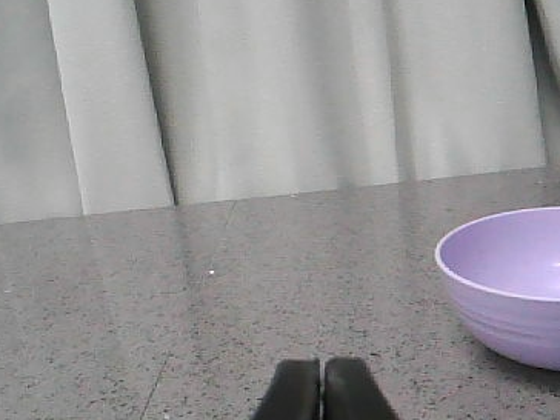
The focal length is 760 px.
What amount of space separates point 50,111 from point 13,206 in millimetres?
107

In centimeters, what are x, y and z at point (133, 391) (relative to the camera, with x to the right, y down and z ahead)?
(-7.9, 9.8, 42.0)

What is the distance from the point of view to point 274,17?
744 millimetres

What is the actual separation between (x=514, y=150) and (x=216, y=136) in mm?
300

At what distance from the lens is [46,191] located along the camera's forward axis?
2.631 feet

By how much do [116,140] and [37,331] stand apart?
29.3cm

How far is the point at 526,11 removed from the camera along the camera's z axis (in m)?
0.746

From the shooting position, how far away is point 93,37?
74.4 centimetres

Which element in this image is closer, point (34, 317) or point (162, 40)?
point (34, 317)

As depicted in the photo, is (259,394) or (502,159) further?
(502,159)

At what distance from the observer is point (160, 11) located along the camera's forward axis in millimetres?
751

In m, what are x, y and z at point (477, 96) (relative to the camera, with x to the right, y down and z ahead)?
(0.194, -0.113, 0.751)

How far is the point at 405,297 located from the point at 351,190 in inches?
11.02

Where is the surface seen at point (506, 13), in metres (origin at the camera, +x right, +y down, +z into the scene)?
(0.216, -0.188, 0.728)

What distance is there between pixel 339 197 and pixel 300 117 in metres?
0.092

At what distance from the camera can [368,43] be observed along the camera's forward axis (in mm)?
750

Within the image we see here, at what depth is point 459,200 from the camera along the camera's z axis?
67.9 cm

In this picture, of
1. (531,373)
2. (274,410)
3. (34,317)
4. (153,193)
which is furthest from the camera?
(153,193)

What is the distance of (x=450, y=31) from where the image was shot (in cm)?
74.0

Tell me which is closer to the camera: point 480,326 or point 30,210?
point 480,326

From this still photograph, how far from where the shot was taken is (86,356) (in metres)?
0.472

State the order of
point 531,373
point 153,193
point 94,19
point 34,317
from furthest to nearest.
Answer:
point 153,193
point 94,19
point 34,317
point 531,373

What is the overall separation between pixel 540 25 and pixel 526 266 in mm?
375
